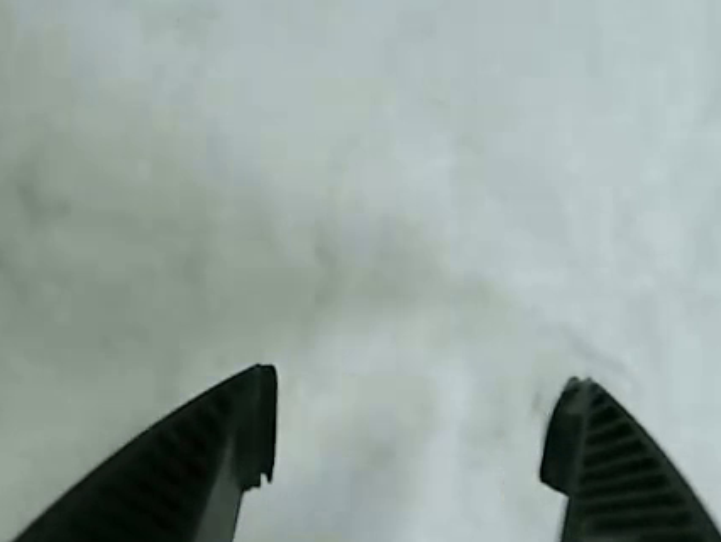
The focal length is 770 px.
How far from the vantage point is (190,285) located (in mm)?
155

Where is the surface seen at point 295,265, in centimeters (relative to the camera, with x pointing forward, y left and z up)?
(15.7, 1.3, 0.1)

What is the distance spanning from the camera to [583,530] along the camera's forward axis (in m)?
0.094

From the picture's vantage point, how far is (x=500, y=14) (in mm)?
159

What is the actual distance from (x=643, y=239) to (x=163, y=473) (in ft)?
0.359

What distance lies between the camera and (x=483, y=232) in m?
0.160

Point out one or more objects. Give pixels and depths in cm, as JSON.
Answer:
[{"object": "desk", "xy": [484, 77], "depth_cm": 15.9}]

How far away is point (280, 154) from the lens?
0.156 metres

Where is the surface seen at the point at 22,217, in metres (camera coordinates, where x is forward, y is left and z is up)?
(0.151, 0.068, 0.011)

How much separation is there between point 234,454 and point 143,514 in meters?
0.019

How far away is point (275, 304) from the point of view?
0.156 meters

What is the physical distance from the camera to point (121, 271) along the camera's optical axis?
0.503 ft

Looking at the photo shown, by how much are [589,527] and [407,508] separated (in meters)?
0.071

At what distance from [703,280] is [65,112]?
13.5 centimetres

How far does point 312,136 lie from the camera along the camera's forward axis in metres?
0.156
